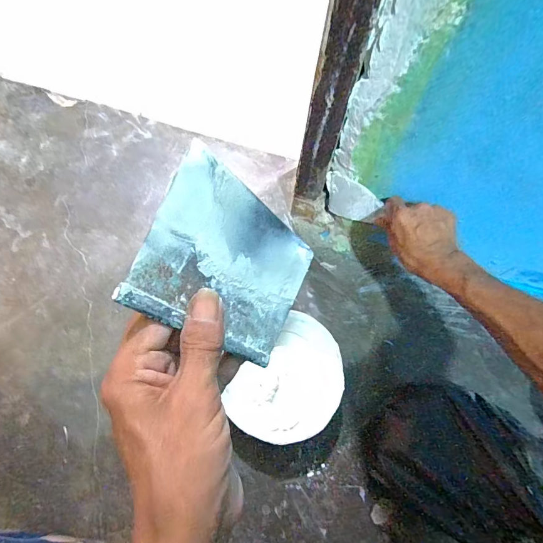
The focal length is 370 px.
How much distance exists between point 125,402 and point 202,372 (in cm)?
3.8

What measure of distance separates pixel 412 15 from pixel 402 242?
9.26 inches

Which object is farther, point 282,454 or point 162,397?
point 282,454

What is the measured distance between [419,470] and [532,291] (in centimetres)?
37.4

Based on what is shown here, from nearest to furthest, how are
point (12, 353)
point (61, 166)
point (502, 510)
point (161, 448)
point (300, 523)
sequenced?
point (161, 448), point (502, 510), point (300, 523), point (12, 353), point (61, 166)

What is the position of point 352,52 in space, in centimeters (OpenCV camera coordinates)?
(7.6, -20.9, 40.6)

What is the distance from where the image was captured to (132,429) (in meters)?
0.154

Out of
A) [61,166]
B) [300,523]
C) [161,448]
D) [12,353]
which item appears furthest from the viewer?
[61,166]

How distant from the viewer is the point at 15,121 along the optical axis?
0.751 metres

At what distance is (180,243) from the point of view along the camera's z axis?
0.191 metres

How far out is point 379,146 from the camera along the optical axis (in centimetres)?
49.7

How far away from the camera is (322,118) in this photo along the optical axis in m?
0.487

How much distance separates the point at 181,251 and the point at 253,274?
0.054 metres

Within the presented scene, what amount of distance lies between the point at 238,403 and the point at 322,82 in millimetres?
444

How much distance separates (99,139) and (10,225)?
0.778 ft

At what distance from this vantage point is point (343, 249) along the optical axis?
68.3 centimetres

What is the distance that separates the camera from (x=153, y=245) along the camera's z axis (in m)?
0.181

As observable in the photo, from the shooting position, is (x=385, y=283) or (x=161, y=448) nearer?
(x=161, y=448)

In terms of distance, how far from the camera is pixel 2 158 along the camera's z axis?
71.8 cm

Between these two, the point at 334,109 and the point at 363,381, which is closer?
the point at 334,109

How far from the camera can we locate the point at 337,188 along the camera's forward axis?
585 millimetres

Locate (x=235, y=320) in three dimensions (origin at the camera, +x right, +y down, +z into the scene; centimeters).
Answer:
(-2.3, 3.3, 22.5)

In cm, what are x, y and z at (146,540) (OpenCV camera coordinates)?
(-5.5, 11.7, 13.9)
